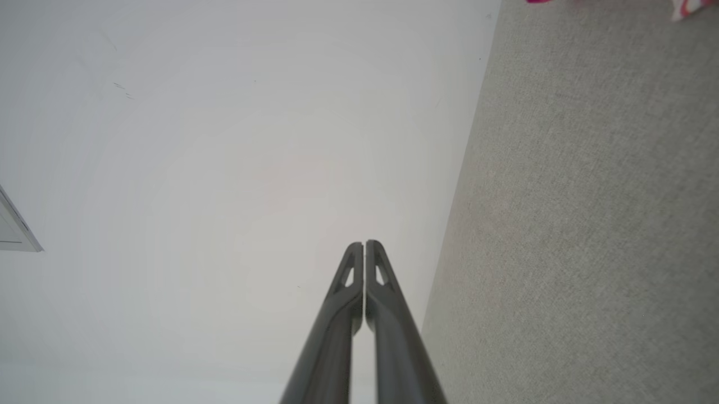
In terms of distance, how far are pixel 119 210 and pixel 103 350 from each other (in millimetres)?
445

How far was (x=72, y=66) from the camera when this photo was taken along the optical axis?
46.9 centimetres

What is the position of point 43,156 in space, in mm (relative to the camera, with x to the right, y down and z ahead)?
(-624, -89, 523)

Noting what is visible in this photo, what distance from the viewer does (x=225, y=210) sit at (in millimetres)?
593

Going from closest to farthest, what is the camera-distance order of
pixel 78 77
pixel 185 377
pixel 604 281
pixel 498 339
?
pixel 604 281, pixel 498 339, pixel 78 77, pixel 185 377

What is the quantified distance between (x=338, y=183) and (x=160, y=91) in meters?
0.37

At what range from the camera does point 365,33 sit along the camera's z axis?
48.7 centimetres

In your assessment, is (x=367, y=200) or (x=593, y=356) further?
(x=367, y=200)

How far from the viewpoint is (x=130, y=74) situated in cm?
48.1

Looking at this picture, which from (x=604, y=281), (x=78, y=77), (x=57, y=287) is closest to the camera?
(x=604, y=281)

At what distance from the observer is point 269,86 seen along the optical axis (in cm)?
50.7

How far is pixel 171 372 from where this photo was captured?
77.0 cm

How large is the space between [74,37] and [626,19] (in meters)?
0.73

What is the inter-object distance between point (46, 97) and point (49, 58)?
0.07 m

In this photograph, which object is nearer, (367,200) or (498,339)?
(498,339)

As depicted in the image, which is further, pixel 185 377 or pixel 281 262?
pixel 185 377

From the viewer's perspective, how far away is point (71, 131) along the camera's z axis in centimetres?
51.3

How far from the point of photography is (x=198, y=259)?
0.64 meters

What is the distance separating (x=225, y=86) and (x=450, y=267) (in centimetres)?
50.1

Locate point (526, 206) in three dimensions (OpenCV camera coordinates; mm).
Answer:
(139, 4, 230)

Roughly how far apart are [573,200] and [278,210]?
0.51 m

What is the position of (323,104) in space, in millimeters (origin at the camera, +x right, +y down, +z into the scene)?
(-64, -182, 522)

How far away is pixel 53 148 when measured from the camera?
51.7 cm
